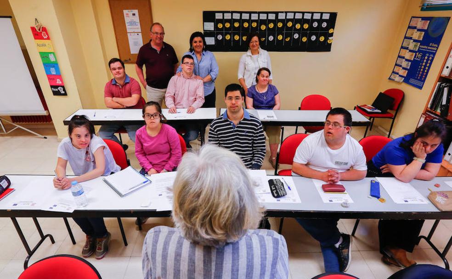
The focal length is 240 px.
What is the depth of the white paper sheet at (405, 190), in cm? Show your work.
Edges: (375, 178), (429, 202)
True size: about 42.9 cm
Size in the image = sqrt((429 - 375)^2 + (202 - 178)^2) = 59 px
Distance = focal length * true size / size in the image = 240 * 42.9 / 59 = 174.5 cm
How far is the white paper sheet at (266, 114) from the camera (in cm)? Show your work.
Edges: (257, 115), (276, 115)
True size: about 24.8 cm
Size in the image = 276 - 257 = 19 px
Distance = focal length * true size / size in the image = 240 * 24.8 / 19 = 313.3 cm
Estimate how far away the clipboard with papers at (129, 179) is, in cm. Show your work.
Edges: (102, 179), (150, 181)
True size: about 36.7 cm
Size in the image = sqrt((150 - 102)^2 + (181 - 179)^2) = 48 px
Distance = focal length * true size / size in the image = 240 * 36.7 / 48 = 183.5 cm
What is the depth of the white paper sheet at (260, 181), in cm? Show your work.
Edges: (256, 169), (264, 193)
True size: about 19.6 cm
Size in the image = sqrt((264 - 256)^2 + (193 - 169)^2) = 25 px
Distance = focal length * true size / size in the image = 240 * 19.6 / 25 = 188.2 cm
